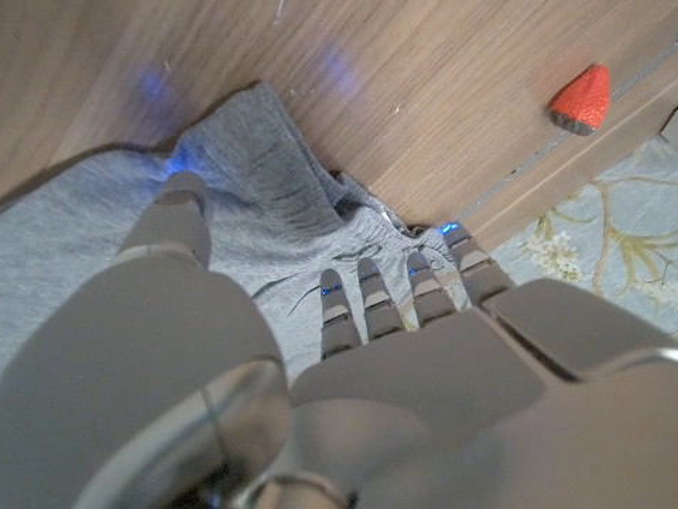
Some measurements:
**The red block at (581, 96) or the point at (238, 23), which one's closer?
A. the point at (238, 23)
B. the red block at (581, 96)**
A. the point at (238, 23)

**please estimate depth for the shorts at (266, 212)
A. 5 cm
B. 21 cm
C. 10 cm**
B. 21 cm

**Does the point at (538, 23) lie beyond 13 cm of the camera?
A. Yes
B. No**
A. Yes

**Give me the range from the camera to the point at (6, 50).
A. 11 cm
B. 43 cm
C. 22 cm
D. 84 cm**
A. 11 cm

